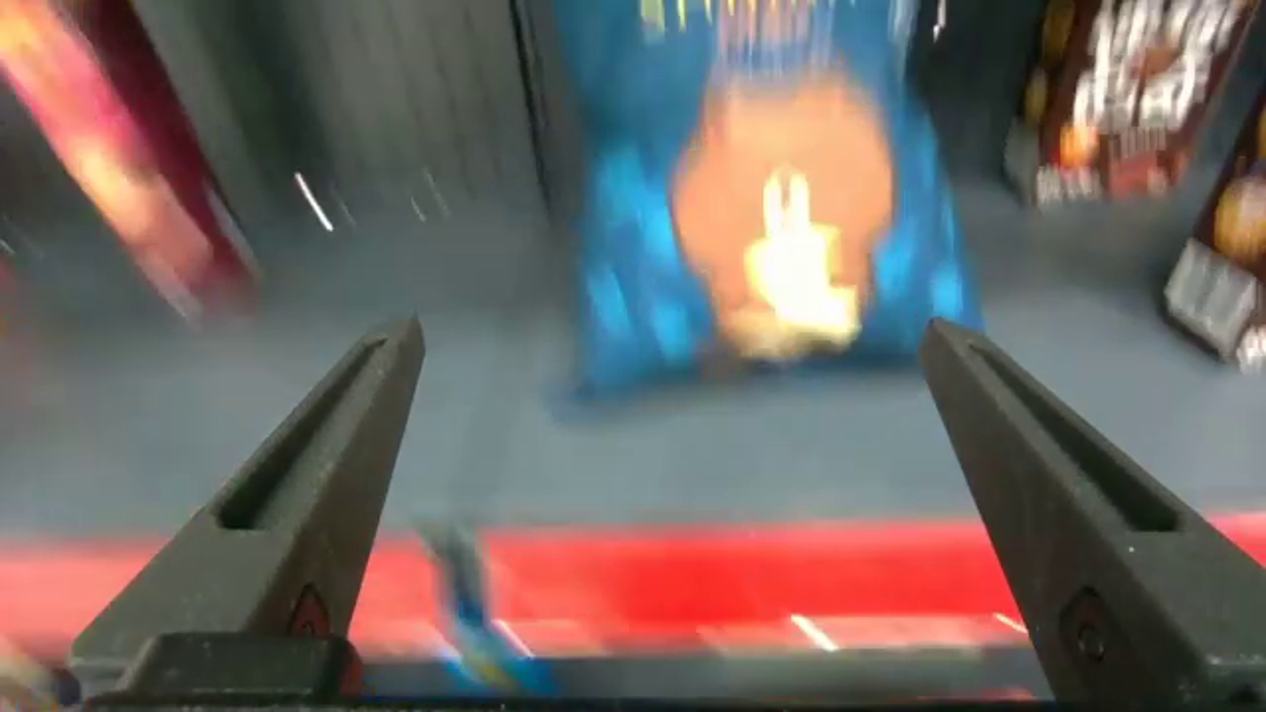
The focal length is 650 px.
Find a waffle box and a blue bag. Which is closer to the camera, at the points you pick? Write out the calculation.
Waffle box: at (1136, 56), depth: about 36.6 cm
Blue bag: at (772, 244), depth: about 24.8 cm
Compare the depths: 24.8 < 36.6
Closer: blue bag
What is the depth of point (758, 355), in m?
0.280
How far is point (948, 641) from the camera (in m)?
0.241
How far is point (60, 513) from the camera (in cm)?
27.4
